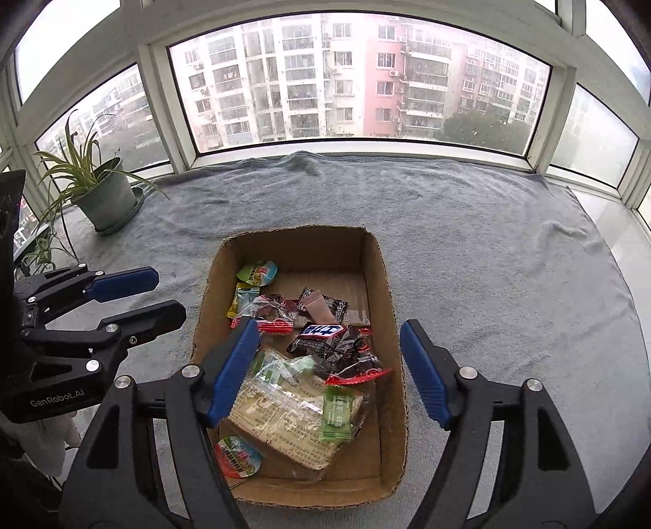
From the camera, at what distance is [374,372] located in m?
0.188

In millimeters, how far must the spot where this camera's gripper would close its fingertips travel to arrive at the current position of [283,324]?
89

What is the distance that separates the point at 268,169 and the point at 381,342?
0.398 m

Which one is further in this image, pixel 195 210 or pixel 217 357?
pixel 195 210

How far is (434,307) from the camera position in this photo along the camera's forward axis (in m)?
0.272

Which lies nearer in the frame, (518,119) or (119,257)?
(119,257)

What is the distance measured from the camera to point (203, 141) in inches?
19.14

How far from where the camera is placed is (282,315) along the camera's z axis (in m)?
0.212

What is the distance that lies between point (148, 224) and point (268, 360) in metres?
0.388

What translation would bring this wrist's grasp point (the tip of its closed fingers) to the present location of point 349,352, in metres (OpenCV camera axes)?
(0.017, 0.041, 0.065)

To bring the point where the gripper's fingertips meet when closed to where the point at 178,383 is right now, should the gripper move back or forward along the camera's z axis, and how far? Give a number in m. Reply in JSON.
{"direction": "back", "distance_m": 0.066}

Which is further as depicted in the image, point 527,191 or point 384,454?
point 527,191

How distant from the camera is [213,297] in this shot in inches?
9.33

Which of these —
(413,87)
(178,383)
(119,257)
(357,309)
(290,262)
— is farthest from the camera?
(413,87)

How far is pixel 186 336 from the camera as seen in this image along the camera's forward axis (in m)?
0.259

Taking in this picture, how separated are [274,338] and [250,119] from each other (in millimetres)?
449

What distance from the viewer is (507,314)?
255mm

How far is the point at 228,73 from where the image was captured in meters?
0.372

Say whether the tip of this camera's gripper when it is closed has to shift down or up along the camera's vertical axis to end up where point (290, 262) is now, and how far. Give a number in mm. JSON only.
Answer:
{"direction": "up", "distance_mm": 31}

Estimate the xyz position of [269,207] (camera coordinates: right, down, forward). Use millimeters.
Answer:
(-94, -82, 399)

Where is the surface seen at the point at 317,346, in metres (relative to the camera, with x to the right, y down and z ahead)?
(-0.007, 0.073, 0.198)

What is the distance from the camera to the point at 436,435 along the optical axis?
181 mm

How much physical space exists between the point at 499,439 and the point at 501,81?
637 mm

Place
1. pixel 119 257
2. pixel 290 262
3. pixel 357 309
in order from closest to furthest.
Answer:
pixel 357 309
pixel 290 262
pixel 119 257

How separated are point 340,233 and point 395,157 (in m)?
0.307

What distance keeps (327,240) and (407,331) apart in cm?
18.8

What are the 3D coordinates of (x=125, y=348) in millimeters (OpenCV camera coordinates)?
(-100, 46, 88)
